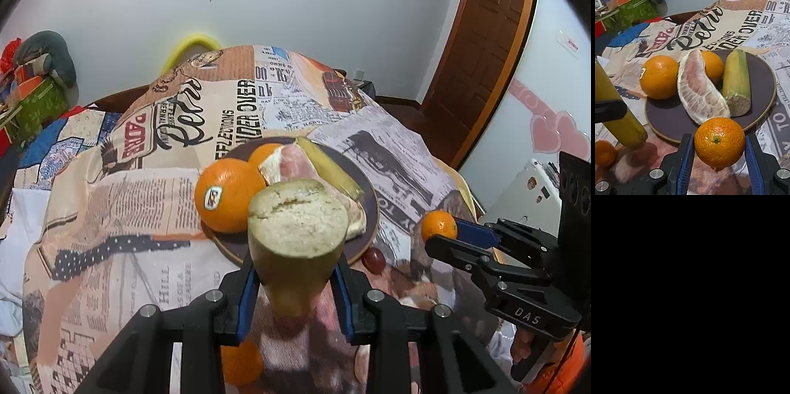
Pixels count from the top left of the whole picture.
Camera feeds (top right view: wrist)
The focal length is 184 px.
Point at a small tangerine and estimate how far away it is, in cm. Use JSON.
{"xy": [719, 142], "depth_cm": 10.6}
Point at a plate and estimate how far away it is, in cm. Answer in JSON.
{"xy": [762, 74], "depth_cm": 25.8}
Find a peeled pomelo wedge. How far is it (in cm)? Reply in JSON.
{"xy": [699, 91], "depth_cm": 22.2}
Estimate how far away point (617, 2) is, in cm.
125.1
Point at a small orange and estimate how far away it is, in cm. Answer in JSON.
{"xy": [713, 65], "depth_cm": 25.8}
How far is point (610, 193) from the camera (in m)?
0.06
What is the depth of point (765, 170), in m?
0.08
